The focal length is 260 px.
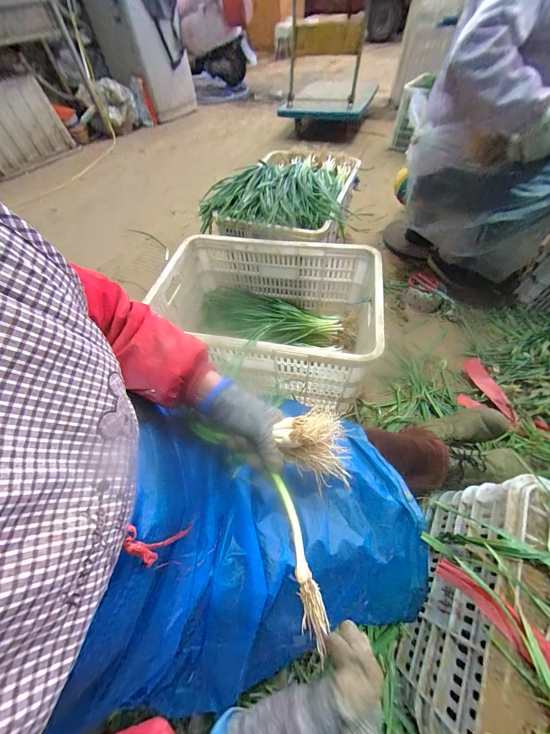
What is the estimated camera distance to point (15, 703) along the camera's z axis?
13.0cm

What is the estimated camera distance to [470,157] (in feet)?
2.77

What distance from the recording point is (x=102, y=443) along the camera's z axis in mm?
189

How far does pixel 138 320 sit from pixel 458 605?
66.6cm

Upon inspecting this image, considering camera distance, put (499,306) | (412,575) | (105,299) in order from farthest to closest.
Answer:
1. (499,306)
2. (412,575)
3. (105,299)

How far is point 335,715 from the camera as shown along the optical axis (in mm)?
177

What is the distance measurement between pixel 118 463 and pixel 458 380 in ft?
3.34

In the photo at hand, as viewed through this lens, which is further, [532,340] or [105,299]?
[532,340]

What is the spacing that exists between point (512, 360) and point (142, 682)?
1.22 m

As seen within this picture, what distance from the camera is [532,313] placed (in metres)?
1.02

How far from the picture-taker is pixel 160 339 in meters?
0.31

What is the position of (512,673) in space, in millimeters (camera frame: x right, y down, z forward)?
(290, 373, 315)

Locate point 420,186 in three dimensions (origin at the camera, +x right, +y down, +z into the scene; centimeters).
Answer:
(58.2, -72.6, 103.5)

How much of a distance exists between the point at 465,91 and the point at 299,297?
2.409ft

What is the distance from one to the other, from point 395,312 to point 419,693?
1.06 metres

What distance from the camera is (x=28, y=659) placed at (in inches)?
5.50

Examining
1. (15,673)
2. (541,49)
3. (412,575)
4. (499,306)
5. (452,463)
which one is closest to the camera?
(15,673)

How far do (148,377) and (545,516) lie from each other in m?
0.61

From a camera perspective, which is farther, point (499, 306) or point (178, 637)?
point (499, 306)

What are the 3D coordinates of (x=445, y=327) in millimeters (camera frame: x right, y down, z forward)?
(696, -161, 1052)

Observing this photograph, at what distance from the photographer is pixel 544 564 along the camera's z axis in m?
0.35

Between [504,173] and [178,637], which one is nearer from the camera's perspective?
[178,637]

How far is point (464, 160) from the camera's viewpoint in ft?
2.84
